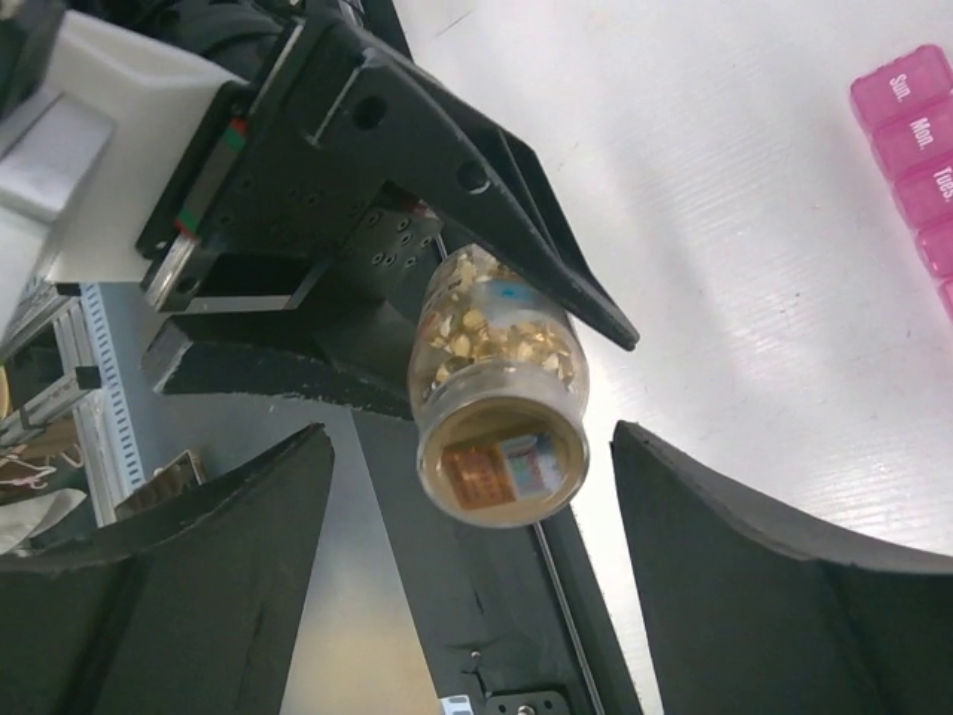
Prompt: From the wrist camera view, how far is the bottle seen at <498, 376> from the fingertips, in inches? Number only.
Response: 0.9

